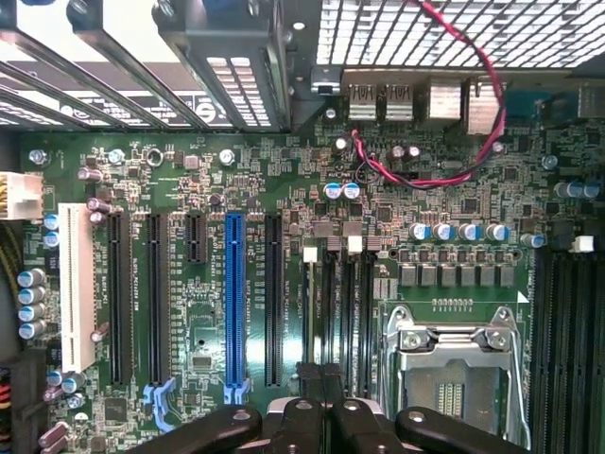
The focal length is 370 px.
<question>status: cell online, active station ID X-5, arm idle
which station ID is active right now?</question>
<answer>The active station ID is X-5.</answer>
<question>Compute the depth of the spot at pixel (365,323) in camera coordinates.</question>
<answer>200 mm</answer>
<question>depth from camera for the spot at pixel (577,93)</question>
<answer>173 mm</answer>
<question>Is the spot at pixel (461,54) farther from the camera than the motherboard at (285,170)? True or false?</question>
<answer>false</answer>
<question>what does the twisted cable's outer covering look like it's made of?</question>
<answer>It looks like plastic or rubbery insulation.</answer>
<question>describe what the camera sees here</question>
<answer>A look into an open computer case at a green circuit board with rows of slots, a metal processor socket, a loose red and black wire, and black gripper fingers at the bottom edge.</answer>
